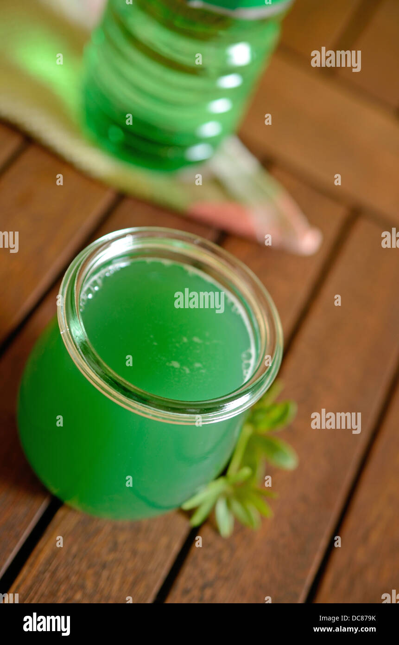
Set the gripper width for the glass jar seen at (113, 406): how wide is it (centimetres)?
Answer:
9.2
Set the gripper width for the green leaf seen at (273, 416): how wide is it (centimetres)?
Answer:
0.9
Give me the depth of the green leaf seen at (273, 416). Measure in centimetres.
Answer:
37.6
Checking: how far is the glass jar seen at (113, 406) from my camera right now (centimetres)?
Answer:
30.0
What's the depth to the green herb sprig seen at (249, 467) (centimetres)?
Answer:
37.0
